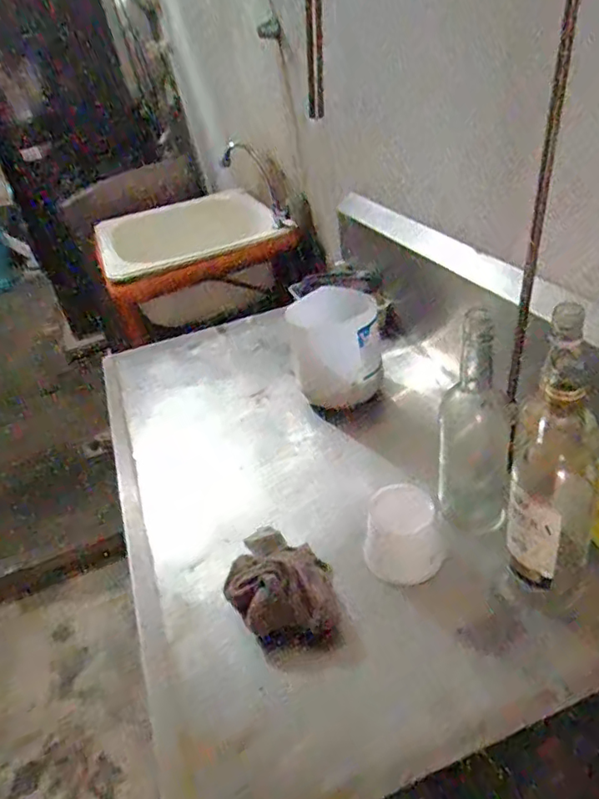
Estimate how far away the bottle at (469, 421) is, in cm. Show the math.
Opposite edges: (476, 308), (472, 532)
Real size ≈ 27.4 cm
Apparent size = √((476 - 472)² + (532 - 308)²) = 224 px
Focal length ≈ 570 px
Distance from the camera = focal length · real size / apparent size = 570 · 27.4 / 224 = 69.7 cm
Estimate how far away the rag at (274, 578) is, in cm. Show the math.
Opposite edges: (269, 526), (269, 645)
Real size ≈ 14.2 cm
Apparent size = 645 - 526 = 119 px
Distance from the camera = focal length · real size / apparent size = 570 · 14.2 / 119 = 68.0 cm
